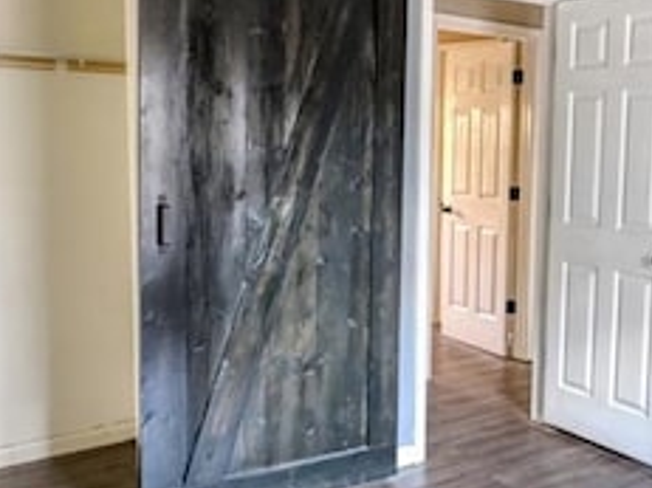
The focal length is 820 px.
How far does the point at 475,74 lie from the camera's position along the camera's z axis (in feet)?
18.3

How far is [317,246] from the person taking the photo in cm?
332

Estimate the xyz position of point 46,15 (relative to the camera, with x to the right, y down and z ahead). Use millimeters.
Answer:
(-1153, -984, 3789)

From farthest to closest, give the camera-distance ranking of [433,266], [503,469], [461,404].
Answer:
1. [433,266]
2. [461,404]
3. [503,469]

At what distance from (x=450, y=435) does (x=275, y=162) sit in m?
1.73

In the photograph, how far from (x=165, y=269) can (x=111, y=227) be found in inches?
41.5

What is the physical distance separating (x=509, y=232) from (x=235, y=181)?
2724 millimetres

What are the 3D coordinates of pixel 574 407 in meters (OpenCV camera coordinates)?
(1.24, 0.81, 3.91)

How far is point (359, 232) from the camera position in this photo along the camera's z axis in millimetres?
3403

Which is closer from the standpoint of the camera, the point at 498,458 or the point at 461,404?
the point at 498,458

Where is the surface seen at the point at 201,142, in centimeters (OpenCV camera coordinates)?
(-42, -37, 306)

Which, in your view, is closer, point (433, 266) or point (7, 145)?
point (7, 145)

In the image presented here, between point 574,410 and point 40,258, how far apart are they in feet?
8.42

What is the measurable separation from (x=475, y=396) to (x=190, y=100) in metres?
2.53

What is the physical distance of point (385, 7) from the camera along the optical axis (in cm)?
332

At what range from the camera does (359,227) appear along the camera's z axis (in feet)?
11.2

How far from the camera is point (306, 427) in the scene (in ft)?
11.1

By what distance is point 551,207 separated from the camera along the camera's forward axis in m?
3.98

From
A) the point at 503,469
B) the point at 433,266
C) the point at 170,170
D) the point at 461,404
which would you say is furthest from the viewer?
the point at 433,266

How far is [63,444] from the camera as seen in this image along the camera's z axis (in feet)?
13.2

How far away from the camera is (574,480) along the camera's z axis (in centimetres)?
344

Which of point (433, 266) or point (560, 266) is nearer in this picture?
point (560, 266)

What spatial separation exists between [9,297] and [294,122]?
61.2 inches
